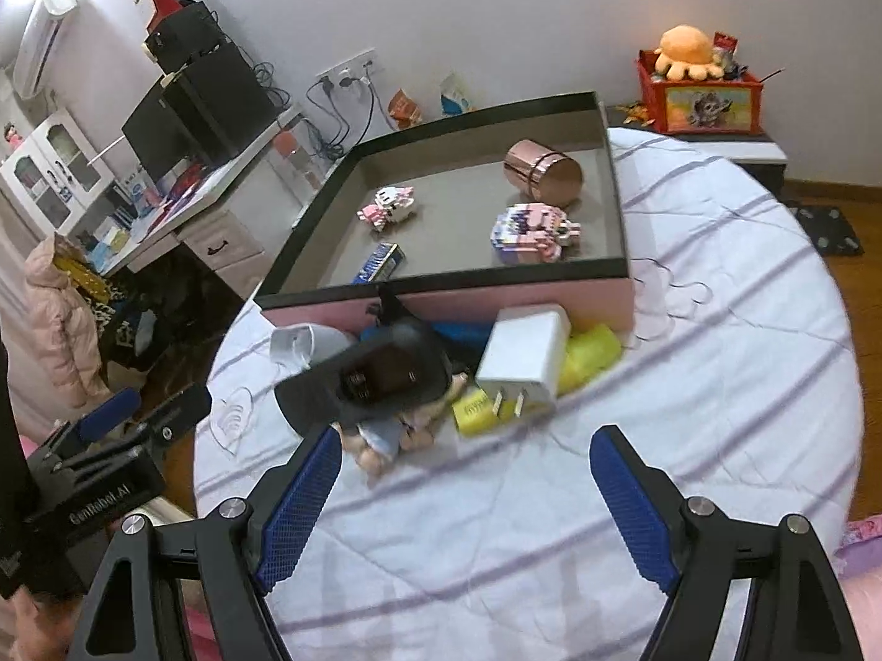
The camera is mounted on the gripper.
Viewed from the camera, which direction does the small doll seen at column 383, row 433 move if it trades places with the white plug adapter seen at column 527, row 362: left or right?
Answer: Right.
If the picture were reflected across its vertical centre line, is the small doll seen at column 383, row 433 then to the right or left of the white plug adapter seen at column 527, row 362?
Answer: Right.
